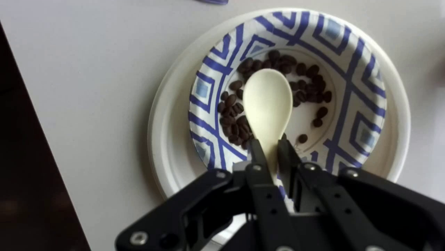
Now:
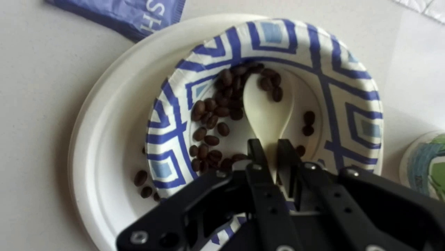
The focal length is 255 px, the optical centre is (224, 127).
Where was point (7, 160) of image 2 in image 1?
[121, 120]
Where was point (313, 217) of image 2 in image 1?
on the gripper
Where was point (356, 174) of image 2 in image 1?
on the gripper
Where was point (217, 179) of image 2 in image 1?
on the gripper
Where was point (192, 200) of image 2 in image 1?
on the gripper
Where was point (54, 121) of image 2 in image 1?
[149, 81]
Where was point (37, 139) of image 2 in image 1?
[139, 99]
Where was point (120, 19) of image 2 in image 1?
out of view
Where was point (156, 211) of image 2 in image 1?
on the gripper
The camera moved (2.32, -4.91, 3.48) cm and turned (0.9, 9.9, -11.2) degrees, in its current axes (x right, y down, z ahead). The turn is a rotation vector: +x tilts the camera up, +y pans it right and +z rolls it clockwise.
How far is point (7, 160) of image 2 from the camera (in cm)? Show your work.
Same point in image 1: (121, 120)
Lens distortion: small
Corrected for the turn = (121, 120) rotated by (-0.9, -9.9, 11.2) degrees = (69, 97)
Shift in y = 97 - 160 = -63 px
Pixels from centre = 97 - 127 = -30 px
Depth = (focal length · move down - pixels from centre · move ahead) / shift = (255 · (-4.91) - (-30) · 3.48) / (-63) = (-1252.05 - (-104.4)) / (-63) = -1147.65 / (-63) = 18.2 cm
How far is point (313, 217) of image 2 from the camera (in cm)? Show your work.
Same point in image 1: it moves with the camera, so can't triangulate
Estimated depth ≈ 9.5 cm
